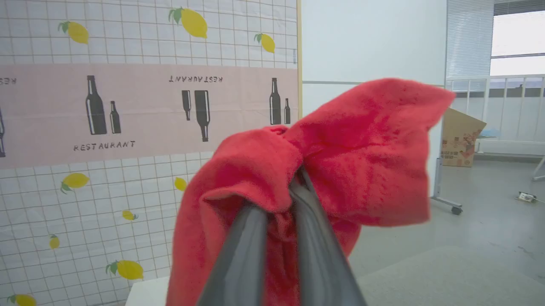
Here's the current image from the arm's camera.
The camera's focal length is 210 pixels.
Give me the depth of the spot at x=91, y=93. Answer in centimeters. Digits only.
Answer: 60.4
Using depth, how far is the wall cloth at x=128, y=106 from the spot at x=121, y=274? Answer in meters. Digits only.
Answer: 0.596
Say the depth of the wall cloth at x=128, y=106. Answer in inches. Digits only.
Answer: 25.3
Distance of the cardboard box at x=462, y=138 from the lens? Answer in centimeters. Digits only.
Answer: 221.2
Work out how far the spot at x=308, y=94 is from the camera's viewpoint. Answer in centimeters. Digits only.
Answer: 88.9
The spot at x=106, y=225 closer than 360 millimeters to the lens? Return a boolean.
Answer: false
